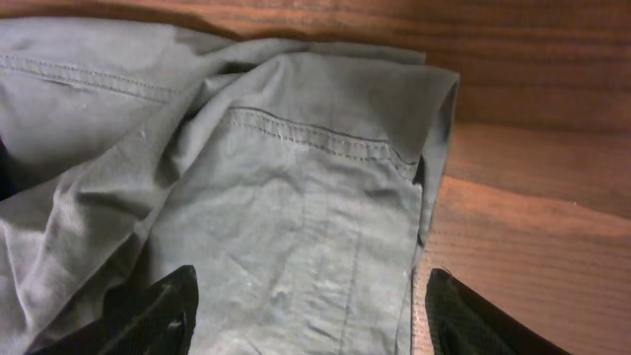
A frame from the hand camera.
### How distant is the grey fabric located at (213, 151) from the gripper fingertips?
10.5 cm away.

